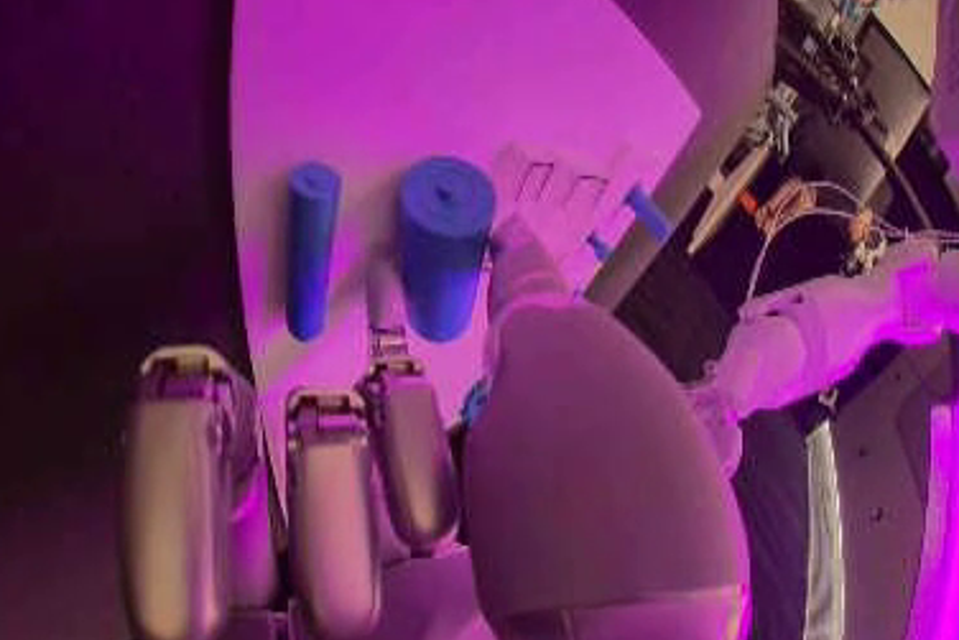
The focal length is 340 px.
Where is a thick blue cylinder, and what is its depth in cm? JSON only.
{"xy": [312, 187], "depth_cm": 8.1}
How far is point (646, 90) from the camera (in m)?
0.178
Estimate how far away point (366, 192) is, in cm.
11.0
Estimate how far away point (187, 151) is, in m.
0.064
